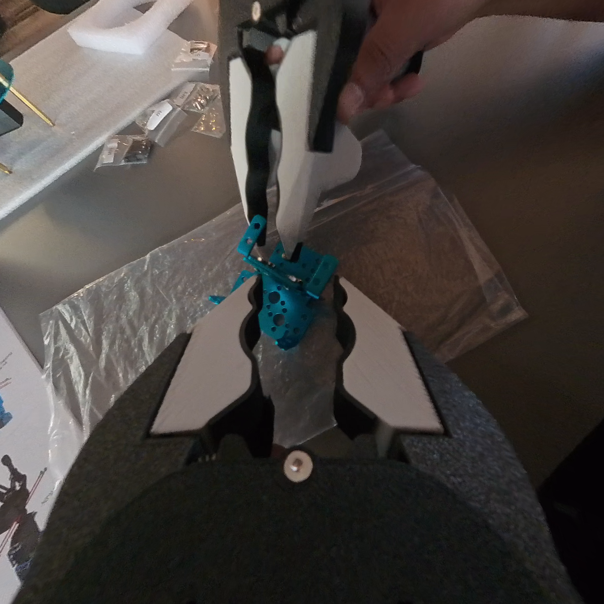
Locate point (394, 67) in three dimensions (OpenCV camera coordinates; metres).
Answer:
(0.048, -0.123, 0.133)

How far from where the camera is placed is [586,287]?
0.472ft

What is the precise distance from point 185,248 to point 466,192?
0.212 metres

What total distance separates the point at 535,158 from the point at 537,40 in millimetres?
126

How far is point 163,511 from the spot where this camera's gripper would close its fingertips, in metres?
0.122

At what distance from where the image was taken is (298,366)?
6.20 inches

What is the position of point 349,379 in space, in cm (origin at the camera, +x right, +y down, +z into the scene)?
(1.4, 2.3, 7.5)

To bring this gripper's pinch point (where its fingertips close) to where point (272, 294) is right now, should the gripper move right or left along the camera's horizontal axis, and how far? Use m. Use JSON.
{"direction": "left", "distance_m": 0.018}

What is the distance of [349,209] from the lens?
0.188 meters

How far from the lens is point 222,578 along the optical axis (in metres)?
0.038

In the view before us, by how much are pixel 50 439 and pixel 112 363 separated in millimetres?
59

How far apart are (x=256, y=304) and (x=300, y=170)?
69 mm

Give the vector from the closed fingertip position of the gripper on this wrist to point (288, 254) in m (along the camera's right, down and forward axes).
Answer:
(-0.009, -0.016, 0.006)

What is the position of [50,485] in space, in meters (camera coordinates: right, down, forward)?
(-0.158, 0.115, 0.159)

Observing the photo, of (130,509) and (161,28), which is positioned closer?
(130,509)

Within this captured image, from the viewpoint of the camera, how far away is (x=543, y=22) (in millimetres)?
214

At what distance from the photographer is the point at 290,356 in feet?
0.525

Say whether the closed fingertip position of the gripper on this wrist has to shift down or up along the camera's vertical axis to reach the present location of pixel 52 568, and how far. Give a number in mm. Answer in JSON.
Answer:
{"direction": "down", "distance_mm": 59}

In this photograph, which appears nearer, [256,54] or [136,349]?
[256,54]

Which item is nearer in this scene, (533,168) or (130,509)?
(130,509)

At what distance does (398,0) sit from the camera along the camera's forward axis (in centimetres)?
11.8

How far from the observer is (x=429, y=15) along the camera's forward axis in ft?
0.400

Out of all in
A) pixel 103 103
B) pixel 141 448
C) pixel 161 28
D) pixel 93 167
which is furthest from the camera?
pixel 161 28

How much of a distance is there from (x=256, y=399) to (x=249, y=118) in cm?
15.0

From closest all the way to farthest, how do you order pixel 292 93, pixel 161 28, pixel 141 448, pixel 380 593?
pixel 380 593
pixel 141 448
pixel 292 93
pixel 161 28

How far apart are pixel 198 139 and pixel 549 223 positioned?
0.286 metres

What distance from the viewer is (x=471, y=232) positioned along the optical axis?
0.544 feet
